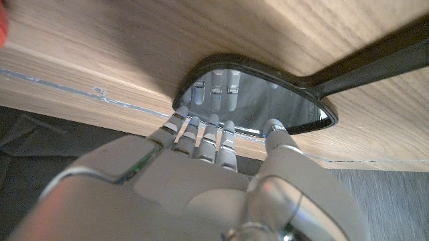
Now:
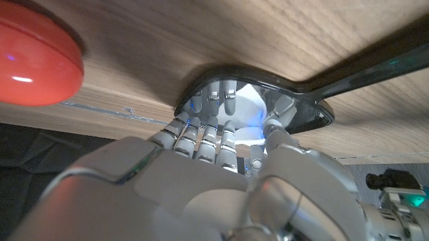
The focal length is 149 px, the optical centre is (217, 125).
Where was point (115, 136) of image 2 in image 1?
[101, 123]
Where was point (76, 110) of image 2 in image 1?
[45, 88]
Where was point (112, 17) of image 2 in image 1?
out of view
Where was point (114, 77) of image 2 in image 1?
[66, 45]
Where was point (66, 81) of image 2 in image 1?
out of view
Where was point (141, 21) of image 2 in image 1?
out of view
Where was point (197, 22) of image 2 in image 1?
out of view
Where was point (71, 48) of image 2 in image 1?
out of view
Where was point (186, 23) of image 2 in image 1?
out of view
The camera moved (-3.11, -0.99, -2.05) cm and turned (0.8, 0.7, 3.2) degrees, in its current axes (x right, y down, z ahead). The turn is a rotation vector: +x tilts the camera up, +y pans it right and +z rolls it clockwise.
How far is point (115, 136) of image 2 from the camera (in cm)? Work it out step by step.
In image 1: (101, 123)
Lens distortion: small
Corrected for the turn = (101, 123) rotated by (-0.8, -0.7, -3.2) degrees = (98, 132)
Disparity in x = 98 − 115 = -17 px
Pixels from centre = 98 − 217 = -119 px
Depth = (focal length × move right − pixels from centre × move ahead) / disparity = (149 × (-3.11) − (-119) × (-2.05)) / (-17) = (-463.39 − 243.95) / (-17) = -707.34 / (-17) = 41.6 cm
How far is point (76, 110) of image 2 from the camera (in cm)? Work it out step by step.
In image 1: (45, 88)
Lens distortion: small
Corrected for the turn = (45, 88) rotated by (-0.8, -0.7, -3.2) degrees = (39, 99)
Disparity in x = 39 − 76 = -37 px
Pixels from centre = 39 − 217 = -178 px
Depth = (focal length × move right − pixels from centre × move ahead) / disparity = (149 × (-3.11) − (-178) × (-2.05)) / (-37) = (-463.39 − 364.9) / (-37) = -828.29 / (-37) = 22.4 cm
